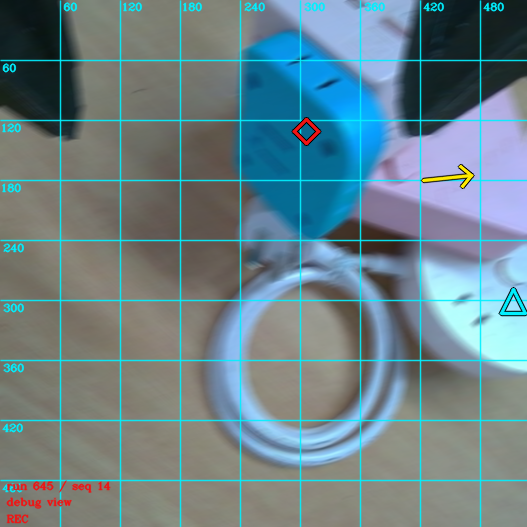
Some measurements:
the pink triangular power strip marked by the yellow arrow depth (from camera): 0.195 metres
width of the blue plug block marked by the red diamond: 0.057 metres
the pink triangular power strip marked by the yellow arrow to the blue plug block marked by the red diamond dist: 0.104 metres
